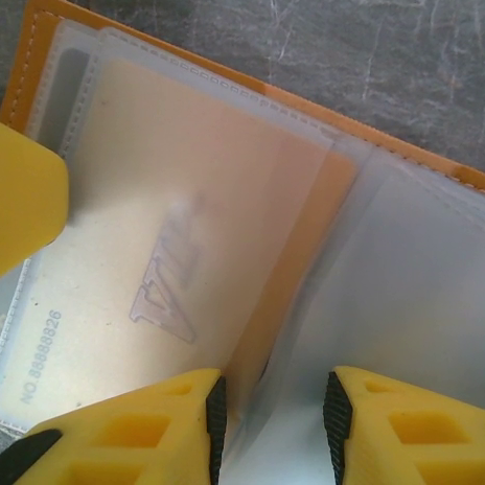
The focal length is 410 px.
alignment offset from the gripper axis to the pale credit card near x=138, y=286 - left: 3.2 centimeters / up: 2.1 centimeters
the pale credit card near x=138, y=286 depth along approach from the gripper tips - 0.8 centimeters
